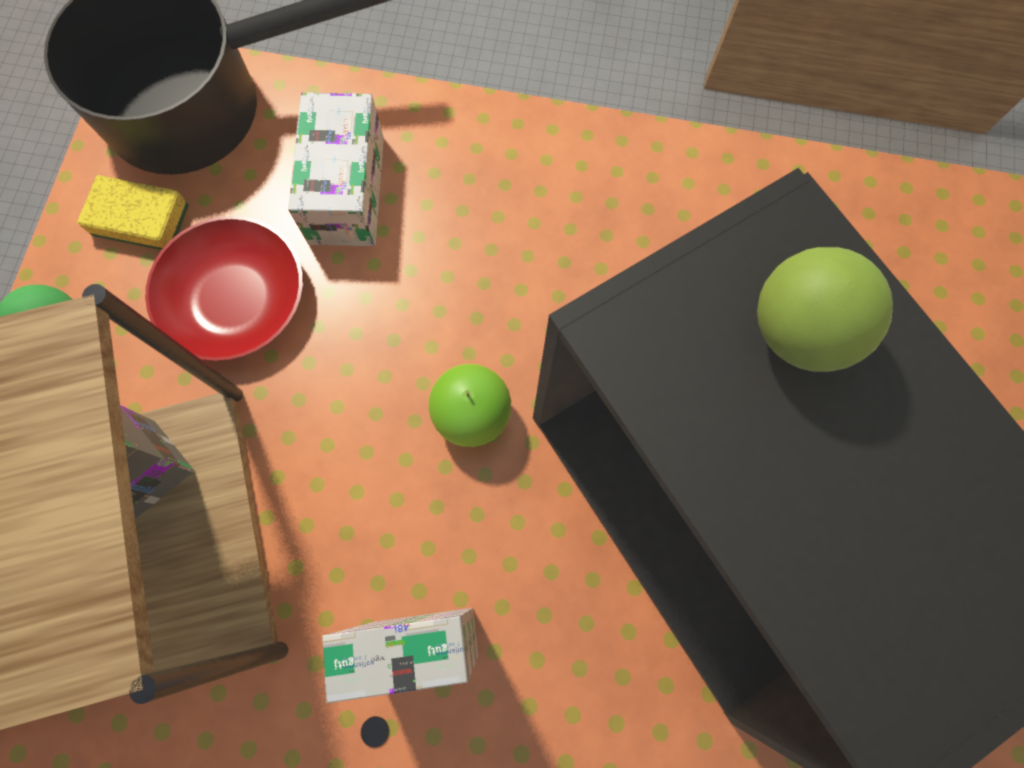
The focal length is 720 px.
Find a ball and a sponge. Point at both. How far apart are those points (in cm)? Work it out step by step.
Ball: at (825, 309), depth ≈ 35.6 cm
Sponge: at (132, 212), depth ≈ 70.4 cm
Gap in the image plane ≈ 54.4 cm
Depth gap = 70.4 - 35.6 = 34.8 cm
Total distance = √(gap in the image plane² + depth gap²) = √(54.4² + 34.8²) = 64.6 cm
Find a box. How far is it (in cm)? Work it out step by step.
Position in the image: (400, 655)
Opposite edges: (394, 619), (404, 691)
Size in the image = √((404 - 394)² + (691 - 619)²) = 73 px
True size ≈ 4.3 cm
Distance from the camera = focal length × true size / size in the image = 720 × 4.3 / 73 = 42.4 cm
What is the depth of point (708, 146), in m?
0.76
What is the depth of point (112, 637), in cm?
39.4
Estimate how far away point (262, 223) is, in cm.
70.2
